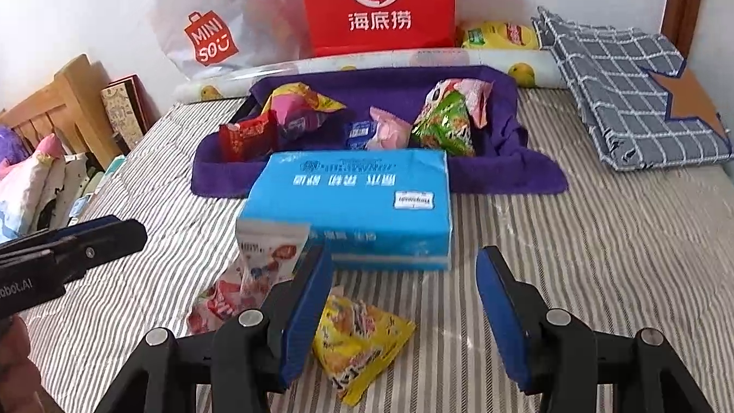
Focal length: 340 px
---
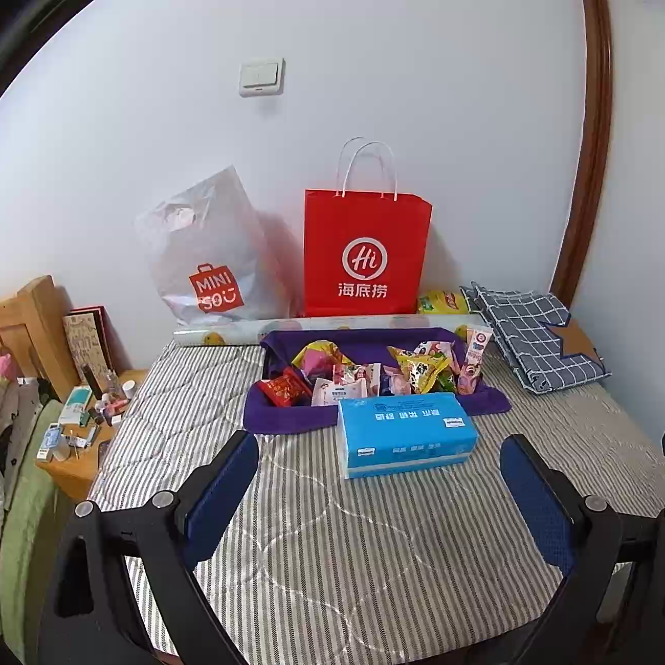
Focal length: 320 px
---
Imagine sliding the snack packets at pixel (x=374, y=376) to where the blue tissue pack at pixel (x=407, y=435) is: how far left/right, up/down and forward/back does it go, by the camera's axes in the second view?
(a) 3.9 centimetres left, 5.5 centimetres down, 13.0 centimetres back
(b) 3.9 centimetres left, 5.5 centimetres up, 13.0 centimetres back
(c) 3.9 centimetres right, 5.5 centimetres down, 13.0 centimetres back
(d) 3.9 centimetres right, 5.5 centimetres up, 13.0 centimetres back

c

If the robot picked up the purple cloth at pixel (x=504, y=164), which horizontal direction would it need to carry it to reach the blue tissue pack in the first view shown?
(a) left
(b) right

a

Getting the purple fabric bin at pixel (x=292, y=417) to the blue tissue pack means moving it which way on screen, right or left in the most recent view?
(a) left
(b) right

b

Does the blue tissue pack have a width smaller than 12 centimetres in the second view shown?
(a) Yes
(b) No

a

